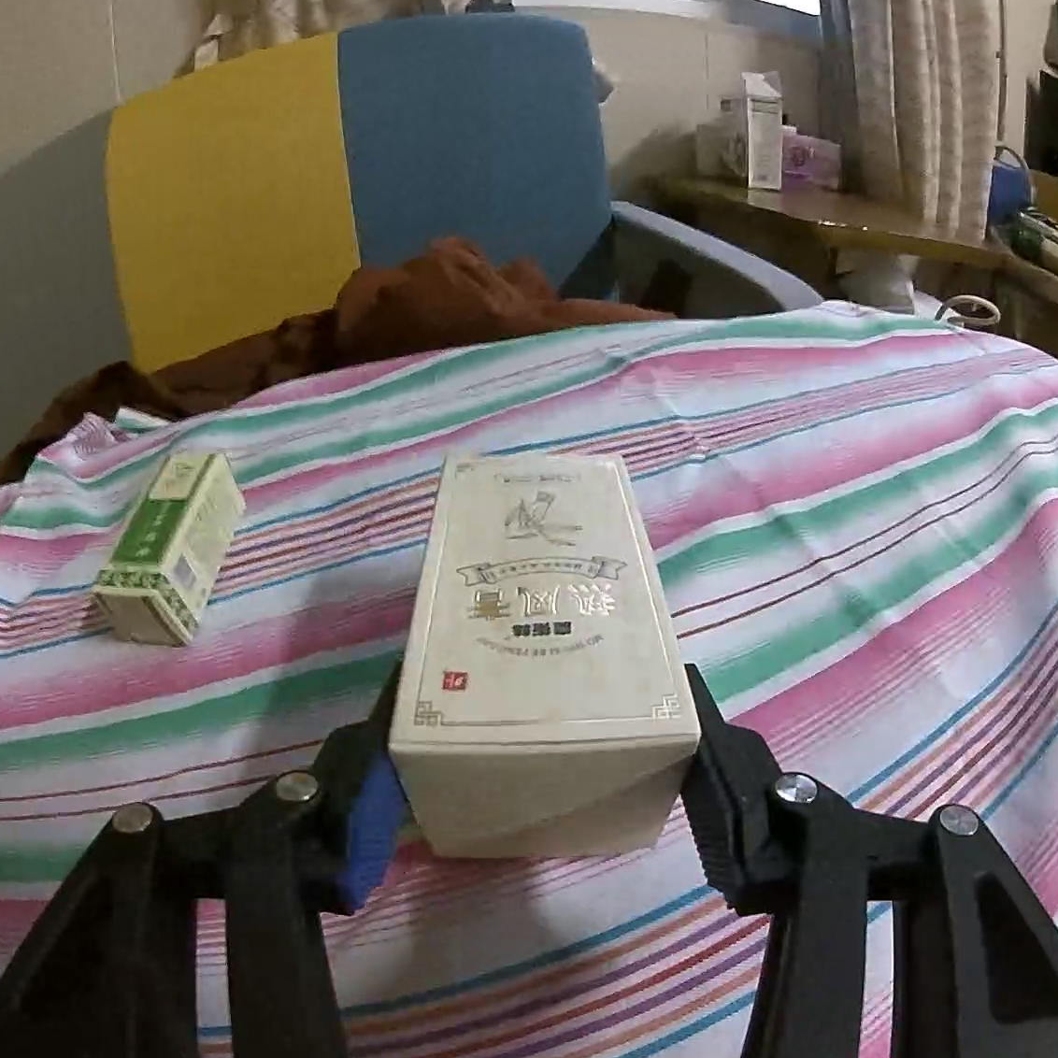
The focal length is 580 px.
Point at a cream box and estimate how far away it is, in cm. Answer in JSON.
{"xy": [543, 733], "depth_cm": 8.3}
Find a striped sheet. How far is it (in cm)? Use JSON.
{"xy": [937, 568], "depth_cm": 18.1}
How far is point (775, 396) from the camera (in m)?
0.27
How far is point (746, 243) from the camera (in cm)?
78.5
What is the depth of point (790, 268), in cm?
71.0
